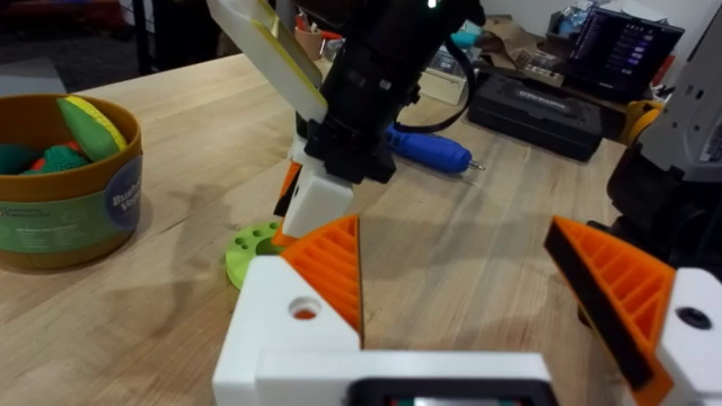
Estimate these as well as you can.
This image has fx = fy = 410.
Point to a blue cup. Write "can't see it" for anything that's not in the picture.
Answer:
can't see it
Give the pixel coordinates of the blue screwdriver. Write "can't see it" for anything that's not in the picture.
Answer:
[429, 149]
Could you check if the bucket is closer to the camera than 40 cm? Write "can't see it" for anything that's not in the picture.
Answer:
Yep
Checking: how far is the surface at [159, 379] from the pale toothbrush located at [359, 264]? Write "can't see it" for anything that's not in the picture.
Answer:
can't see it
